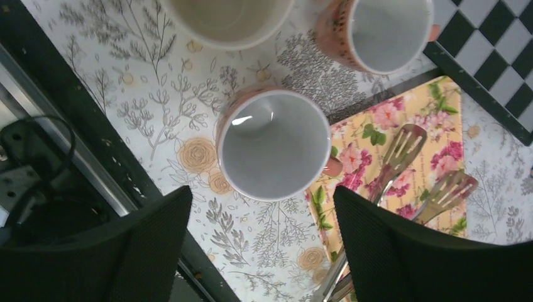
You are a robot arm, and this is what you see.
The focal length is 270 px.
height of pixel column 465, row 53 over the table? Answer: ~2.0 cm
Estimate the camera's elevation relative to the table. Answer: ~27.2 cm
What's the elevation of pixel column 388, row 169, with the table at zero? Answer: ~2.4 cm
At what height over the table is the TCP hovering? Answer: ~14.3 cm
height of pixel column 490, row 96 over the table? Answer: ~1.9 cm
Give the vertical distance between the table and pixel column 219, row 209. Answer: ~0.0 cm
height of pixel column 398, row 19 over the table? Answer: ~6.4 cm
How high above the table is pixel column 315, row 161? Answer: ~9.8 cm
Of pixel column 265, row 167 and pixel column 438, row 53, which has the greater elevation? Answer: pixel column 265, row 167
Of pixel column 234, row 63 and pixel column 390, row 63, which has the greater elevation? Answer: pixel column 390, row 63
